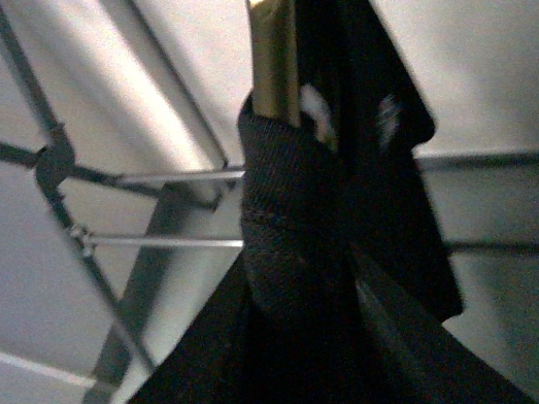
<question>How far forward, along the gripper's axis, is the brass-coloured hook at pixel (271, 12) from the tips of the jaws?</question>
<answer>0.4 inches ahead.</answer>
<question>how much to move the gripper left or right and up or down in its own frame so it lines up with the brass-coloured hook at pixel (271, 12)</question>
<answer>Move 0.2 inches to the left and 2.1 inches up.</answer>
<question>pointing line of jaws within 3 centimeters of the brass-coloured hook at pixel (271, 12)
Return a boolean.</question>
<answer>false</answer>
